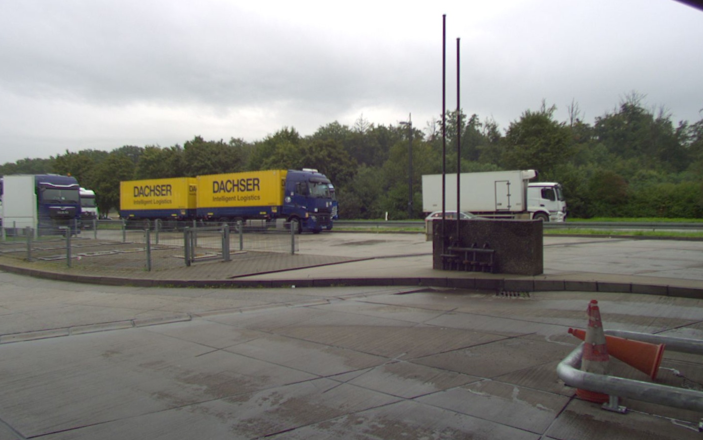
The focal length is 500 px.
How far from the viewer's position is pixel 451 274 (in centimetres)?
1009

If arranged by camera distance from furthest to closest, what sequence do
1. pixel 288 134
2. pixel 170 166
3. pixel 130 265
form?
pixel 170 166 → pixel 288 134 → pixel 130 265

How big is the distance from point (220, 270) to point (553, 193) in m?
29.3

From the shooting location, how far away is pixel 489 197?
3673 cm

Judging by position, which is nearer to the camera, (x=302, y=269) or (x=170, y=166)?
(x=302, y=269)

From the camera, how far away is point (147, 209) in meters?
38.1

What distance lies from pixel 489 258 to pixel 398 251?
7.49 m

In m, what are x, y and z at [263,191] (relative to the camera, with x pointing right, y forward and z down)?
(-5.72, 32.17, -1.82)

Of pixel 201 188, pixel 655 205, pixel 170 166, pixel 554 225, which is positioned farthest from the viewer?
pixel 170 166

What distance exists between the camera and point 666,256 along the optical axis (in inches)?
587

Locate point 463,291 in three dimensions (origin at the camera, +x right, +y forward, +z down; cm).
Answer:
(206, 945, 128)

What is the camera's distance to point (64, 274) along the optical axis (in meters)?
11.2

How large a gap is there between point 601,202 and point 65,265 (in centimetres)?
4035

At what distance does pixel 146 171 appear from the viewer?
203 feet

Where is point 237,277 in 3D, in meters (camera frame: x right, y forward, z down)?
(-2.25, 9.87, 1.10)

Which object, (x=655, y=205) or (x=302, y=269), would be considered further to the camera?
(x=655, y=205)

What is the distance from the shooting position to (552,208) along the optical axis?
115 ft

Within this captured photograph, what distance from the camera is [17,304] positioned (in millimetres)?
8170

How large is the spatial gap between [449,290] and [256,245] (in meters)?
7.84

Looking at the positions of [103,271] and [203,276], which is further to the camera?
[103,271]

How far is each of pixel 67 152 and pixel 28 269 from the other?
72.9 m

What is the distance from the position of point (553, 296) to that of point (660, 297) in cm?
156

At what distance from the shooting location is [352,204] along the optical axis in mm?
50334
